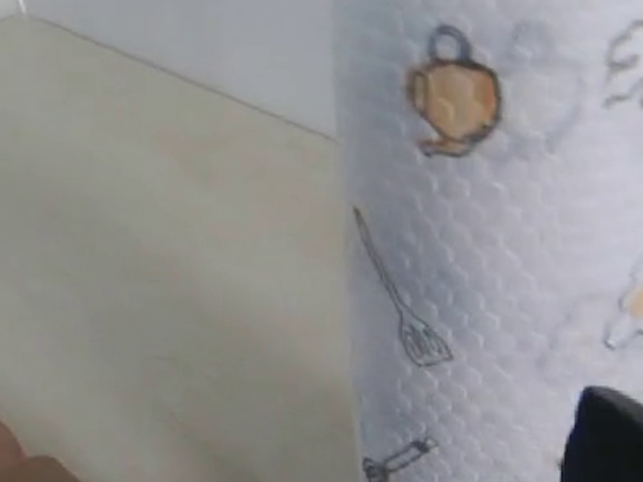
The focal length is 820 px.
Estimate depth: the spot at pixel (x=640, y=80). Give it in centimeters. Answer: Depth: 15.3 cm.
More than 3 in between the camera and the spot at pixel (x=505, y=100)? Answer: Yes.
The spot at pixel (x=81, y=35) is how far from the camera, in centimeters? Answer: That's 80.9 cm.
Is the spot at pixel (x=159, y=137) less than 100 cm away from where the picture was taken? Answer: Yes.
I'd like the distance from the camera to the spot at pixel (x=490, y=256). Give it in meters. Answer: It's about 0.174 m away.
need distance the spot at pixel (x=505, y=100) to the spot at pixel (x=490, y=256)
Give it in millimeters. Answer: Estimated: 35 mm.
